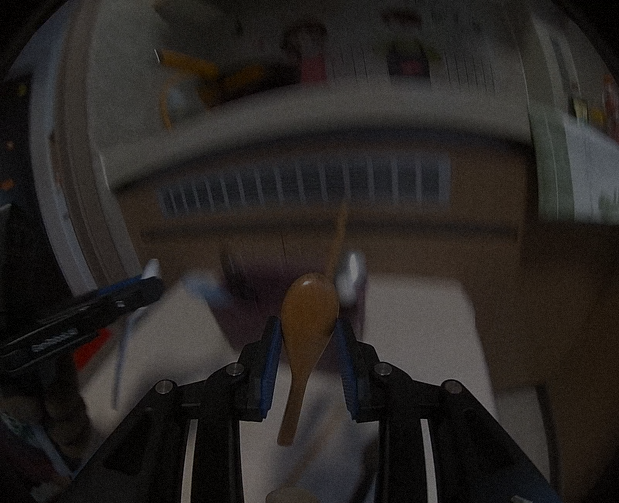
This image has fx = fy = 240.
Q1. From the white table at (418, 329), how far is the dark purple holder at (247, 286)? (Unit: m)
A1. 0.254

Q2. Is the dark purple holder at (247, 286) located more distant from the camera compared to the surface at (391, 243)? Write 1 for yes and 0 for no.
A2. 0

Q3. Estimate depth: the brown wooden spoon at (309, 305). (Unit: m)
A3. 0.128

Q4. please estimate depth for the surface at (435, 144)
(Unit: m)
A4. 0.284

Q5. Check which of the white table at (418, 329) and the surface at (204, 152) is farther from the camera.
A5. surface at (204, 152)

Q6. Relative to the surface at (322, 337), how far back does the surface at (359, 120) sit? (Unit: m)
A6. 0.156

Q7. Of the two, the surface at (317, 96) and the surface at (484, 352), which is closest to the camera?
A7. surface at (317, 96)

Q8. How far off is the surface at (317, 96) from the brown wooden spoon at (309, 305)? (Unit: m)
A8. 0.295

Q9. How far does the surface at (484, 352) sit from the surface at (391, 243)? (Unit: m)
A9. 0.389

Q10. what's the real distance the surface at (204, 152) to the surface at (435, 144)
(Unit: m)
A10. 0.397

